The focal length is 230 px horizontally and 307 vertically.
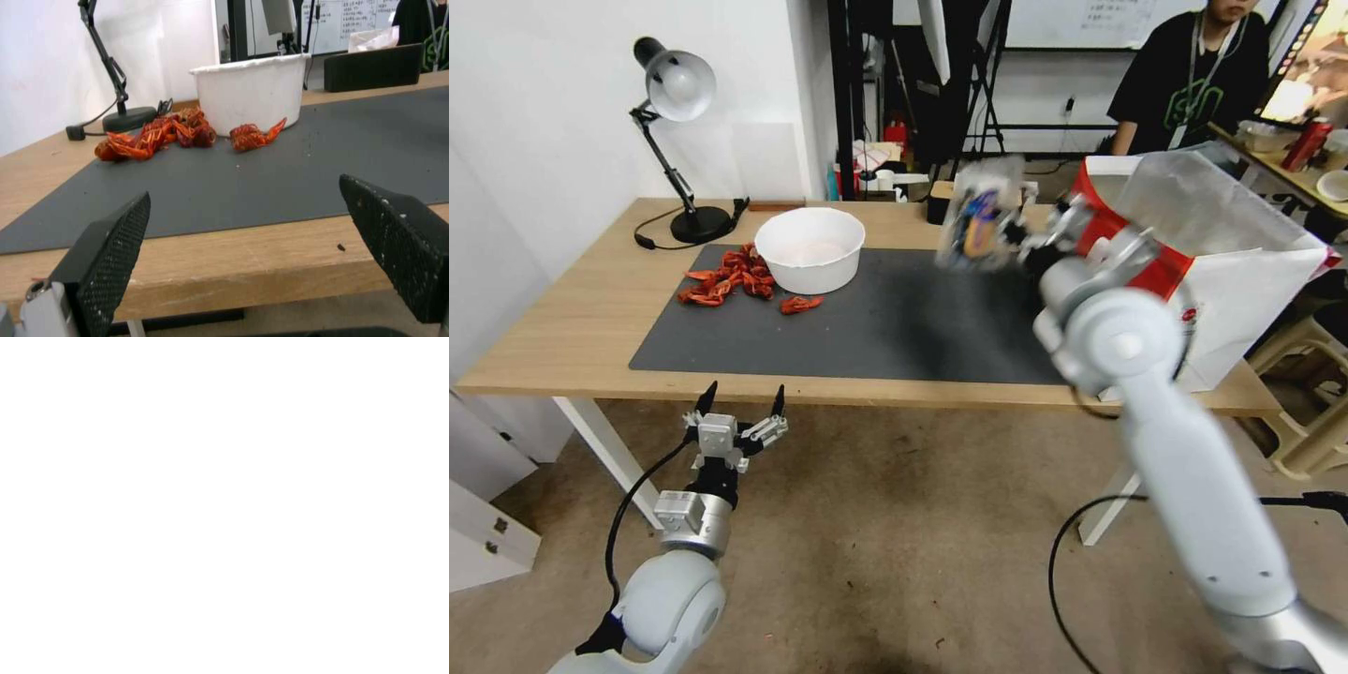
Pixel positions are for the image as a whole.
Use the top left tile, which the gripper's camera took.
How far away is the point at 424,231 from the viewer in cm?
7.2

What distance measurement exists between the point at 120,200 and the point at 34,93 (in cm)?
75.9

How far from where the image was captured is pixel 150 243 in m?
0.185

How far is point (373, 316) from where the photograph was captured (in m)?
0.970

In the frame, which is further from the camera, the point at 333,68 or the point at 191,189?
the point at 333,68

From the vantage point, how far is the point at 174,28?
0.656 meters

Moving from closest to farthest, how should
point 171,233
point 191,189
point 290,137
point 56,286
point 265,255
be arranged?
point 56,286
point 265,255
point 171,233
point 191,189
point 290,137

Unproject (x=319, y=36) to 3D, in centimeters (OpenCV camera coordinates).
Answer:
(102.8, -105.1, 235.0)

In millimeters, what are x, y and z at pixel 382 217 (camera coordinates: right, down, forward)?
(62, 13, 87)

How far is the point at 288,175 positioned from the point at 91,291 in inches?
8.48

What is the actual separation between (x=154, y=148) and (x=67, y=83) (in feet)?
1.927

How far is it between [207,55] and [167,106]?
167mm

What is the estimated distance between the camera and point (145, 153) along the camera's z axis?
0.346 metres

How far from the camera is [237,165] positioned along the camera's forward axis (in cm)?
29.1

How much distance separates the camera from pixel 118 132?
0.561 metres

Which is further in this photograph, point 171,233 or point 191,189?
point 191,189

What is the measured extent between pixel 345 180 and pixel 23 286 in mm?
218

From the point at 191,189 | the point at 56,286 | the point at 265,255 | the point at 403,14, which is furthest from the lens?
the point at 403,14

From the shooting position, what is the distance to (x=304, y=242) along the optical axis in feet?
0.534

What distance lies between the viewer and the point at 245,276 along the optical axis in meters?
0.147

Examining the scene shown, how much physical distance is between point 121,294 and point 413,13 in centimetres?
212.9

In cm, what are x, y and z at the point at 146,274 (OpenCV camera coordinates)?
(-5.1, 5.3, 15.7)
